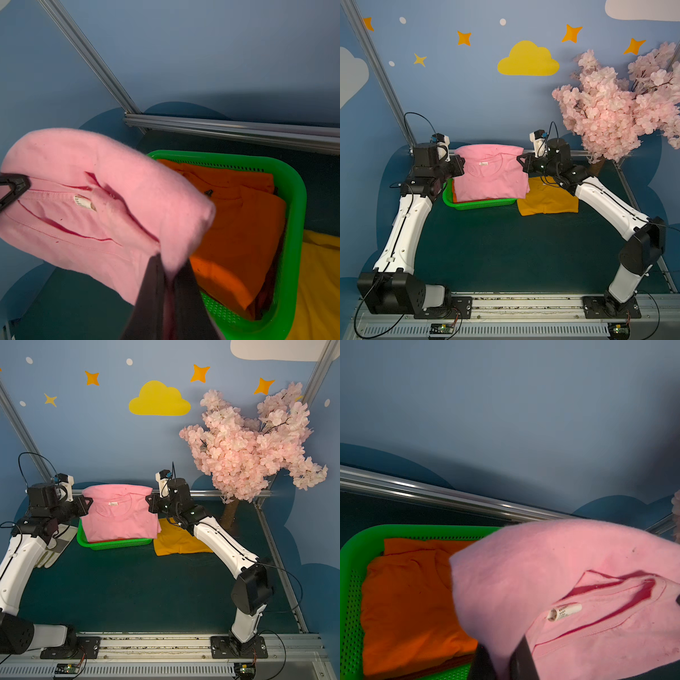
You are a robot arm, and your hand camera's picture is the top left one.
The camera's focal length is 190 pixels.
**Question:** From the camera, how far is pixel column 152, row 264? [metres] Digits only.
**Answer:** 0.084

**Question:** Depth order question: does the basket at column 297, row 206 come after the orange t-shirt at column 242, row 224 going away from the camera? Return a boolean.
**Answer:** false

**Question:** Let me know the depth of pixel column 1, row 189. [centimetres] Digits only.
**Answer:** 20.1

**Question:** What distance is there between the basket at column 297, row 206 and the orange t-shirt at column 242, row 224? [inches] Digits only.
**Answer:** 3.5

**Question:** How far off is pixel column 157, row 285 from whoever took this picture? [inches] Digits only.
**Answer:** 2.8

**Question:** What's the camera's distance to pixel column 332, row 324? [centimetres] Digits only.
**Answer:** 27.6

